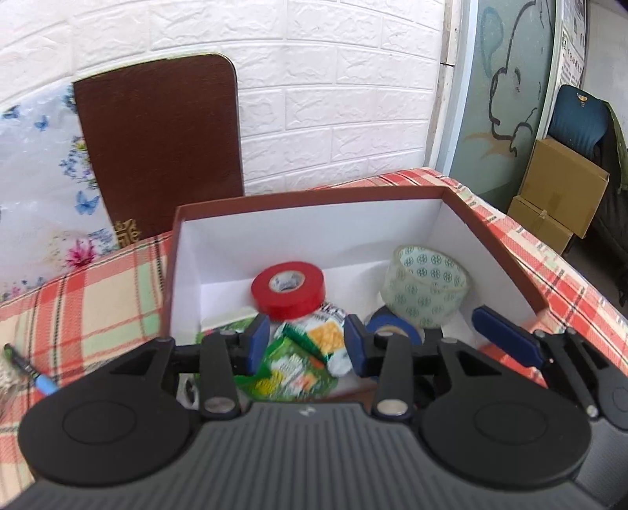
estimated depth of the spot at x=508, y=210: 44.8 inches
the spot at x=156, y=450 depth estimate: 1.7 inches
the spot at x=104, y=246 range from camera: 13.7 inches
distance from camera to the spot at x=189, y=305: 9.2 inches
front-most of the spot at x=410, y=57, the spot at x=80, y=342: The spot at x=80, y=342
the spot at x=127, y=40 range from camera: 9.4 inches
